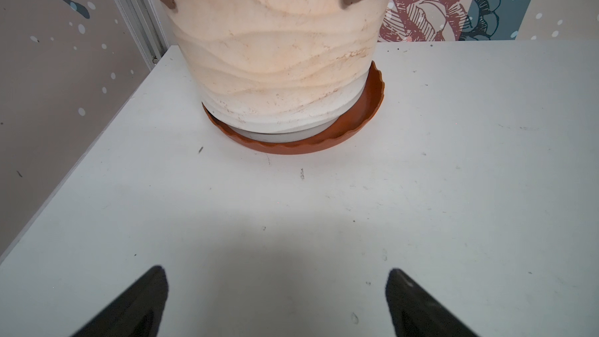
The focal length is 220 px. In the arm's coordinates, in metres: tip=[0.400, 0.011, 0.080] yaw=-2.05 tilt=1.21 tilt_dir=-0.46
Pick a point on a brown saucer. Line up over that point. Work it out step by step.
Brown saucer: at (322, 142)
Going straight down, the gripper lands at: (283, 309)
Gap right in the picture ≈ 0.039 m
Gap up in the picture ≈ 0.116 m
Picture right, in the arm's axes = (cos(yaw), sin(yaw)) = (cos(-2.05), sin(-2.05)) = (-0.461, -0.887)
Picture up, in the arm's axes = (-sin(yaw), cos(yaw)) = (0.887, -0.461)
Move = gap right · picture right + gap up · picture up = 0.039 · (-0.461, -0.887) + 0.116 · (0.887, -0.461) = (0.085, -0.088) m
Target = tip + move = (0.400, 0.011) + (0.085, -0.088) = (0.485, -0.077) m
Length of the move = √(0.085² + (-0.088)²) = 0.122 m
Lined up before the move (within 0.02 m)? 0.122 ≥ 0.02, so no
